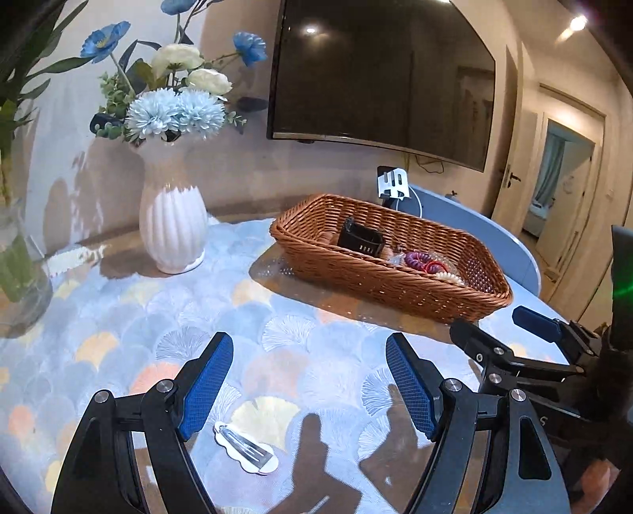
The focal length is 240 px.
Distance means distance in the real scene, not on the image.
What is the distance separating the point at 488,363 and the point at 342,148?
0.51 m

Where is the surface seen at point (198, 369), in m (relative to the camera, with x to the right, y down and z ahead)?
(-0.045, 0.039, 0.084)

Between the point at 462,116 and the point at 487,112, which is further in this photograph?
the point at 487,112

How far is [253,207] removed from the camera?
1.401 ft

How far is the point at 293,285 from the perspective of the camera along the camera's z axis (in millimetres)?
290

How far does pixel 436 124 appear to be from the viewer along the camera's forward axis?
1.545 ft

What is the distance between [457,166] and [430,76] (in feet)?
1.95

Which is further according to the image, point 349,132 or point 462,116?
point 462,116

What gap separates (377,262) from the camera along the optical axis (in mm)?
230

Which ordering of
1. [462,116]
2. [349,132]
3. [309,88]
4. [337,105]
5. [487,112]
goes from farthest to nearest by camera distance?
[487,112]
[462,116]
[349,132]
[337,105]
[309,88]

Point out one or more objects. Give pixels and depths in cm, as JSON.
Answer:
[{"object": "worktop", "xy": [119, 316], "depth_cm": 20.8}]

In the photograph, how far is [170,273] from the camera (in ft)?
0.93

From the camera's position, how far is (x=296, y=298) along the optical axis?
271 millimetres

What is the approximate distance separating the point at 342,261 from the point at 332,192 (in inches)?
14.18

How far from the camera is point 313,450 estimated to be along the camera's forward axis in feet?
0.45

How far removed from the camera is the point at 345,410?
0.543ft

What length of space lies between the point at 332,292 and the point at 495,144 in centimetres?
158.0

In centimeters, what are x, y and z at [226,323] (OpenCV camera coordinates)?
(-8.4, 5.3, 22.9)
